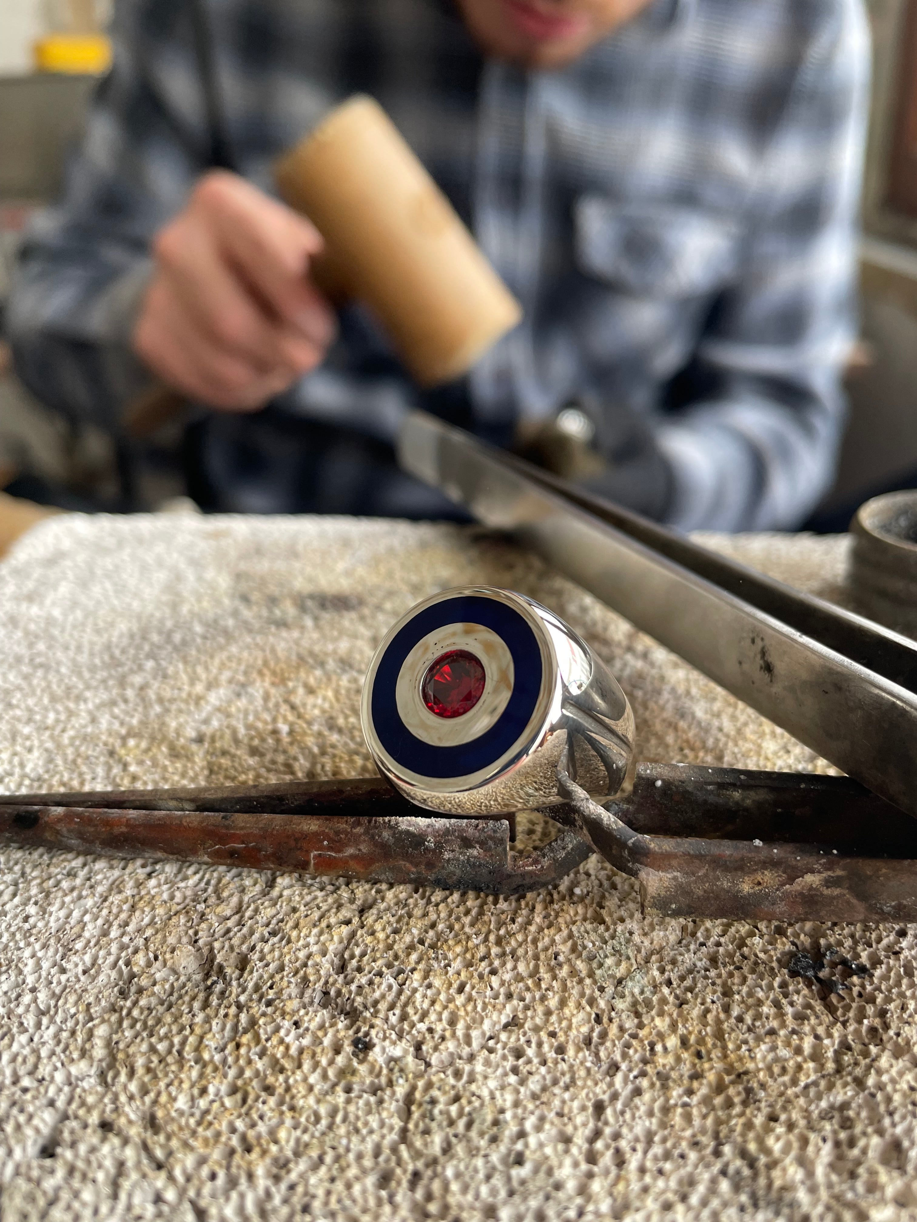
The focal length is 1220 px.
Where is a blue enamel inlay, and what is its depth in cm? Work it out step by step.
Position in the image: (506, 719)
Edges: (406, 768), (514, 609)
Size in the image = √((514 − 406)² + (768 − 609)²) = 192 px
Real size ≈ 1.7 cm
Depth = focal length × real size / size in the image = 1220 × 1.7 / 192 = 10.8 cm
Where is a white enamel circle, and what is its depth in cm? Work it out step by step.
Position in the image: (488, 697)
Edges: (417, 737), (494, 632)
Size in the image = √((494 − 417)² + (737 − 632)²) = 130 px
Real size ≈ 1.2 cm
Depth = focal length × real size / size in the image = 1220 × 1.2 / 130 = 11.3 cm
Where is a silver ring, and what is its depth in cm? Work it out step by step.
Position in the image: (493, 706)
Edges: (366, 677), (632, 741)
Size in the image = √((632 − 366)² + (741 − 677)²) = 274 px
Real size ≈ 2.5 cm
Depth = focal length × real size / size in the image = 1220 × 2.5 / 274 = 11.1 cm
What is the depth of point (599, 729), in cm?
11.1
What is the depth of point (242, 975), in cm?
10.9
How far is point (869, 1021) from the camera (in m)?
0.104
